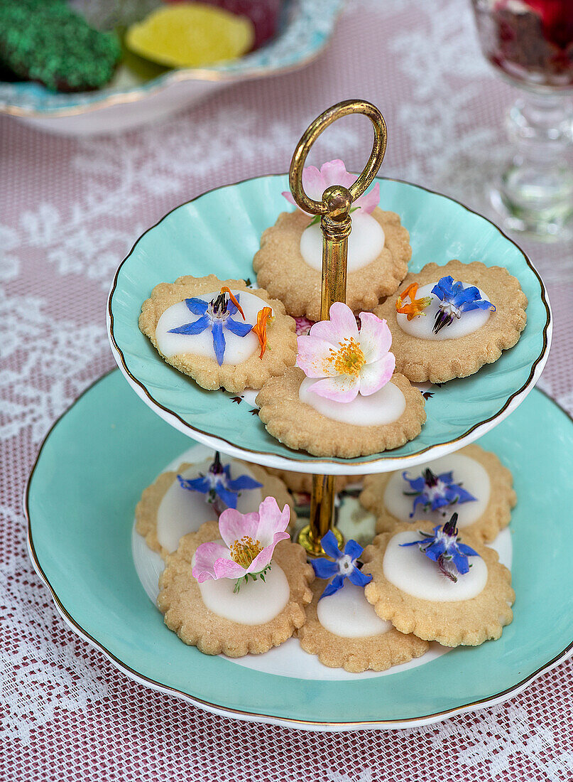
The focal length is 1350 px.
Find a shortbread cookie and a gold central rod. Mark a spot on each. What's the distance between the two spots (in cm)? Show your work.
Shortbread cookie: at (331, 429), depth ≈ 50.3 cm
Gold central rod: at (332, 272), depth ≈ 51.9 cm
Difference across the image ≈ 6.0 cm
Depth difference = 51.9 − 50.3 = 1.6 cm
Distance = √(difference across the image² + depth difference²) = √(6.0² + 1.6²) = 6.2 cm
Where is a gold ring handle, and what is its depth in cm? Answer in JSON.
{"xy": [314, 135], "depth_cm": 47.4}
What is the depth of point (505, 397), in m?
0.51
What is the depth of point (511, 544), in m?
0.62
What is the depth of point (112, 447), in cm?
66.0
